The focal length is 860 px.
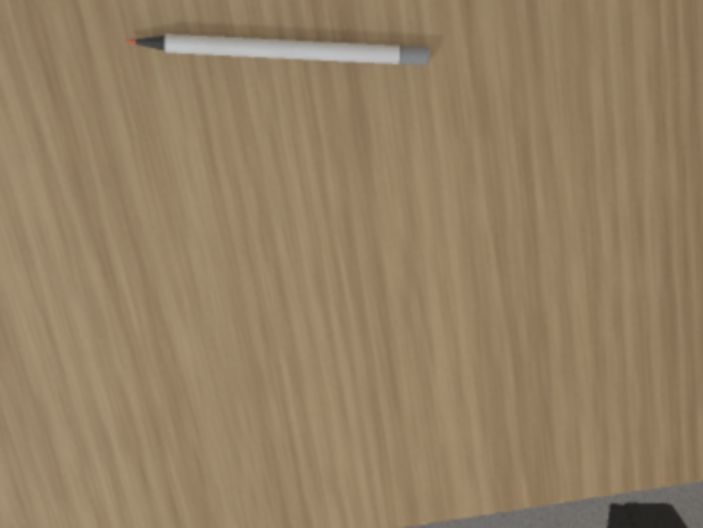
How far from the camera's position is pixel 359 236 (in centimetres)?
38.5

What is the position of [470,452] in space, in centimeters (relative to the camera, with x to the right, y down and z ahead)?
(5.8, 9.2, 42.4)

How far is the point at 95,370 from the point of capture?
15.77 inches

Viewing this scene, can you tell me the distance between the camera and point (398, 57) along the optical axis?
0.35 meters

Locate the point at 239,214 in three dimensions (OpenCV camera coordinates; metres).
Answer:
(-0.050, -0.022, 0.379)

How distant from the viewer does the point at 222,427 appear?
0.41 meters

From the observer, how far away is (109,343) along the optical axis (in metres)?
0.40

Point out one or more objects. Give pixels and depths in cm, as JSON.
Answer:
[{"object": "pen", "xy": [286, 49], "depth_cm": 35.0}]

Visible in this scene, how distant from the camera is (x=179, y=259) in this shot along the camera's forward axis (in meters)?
0.39

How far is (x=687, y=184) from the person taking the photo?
0.39 m

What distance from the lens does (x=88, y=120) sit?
0.36m
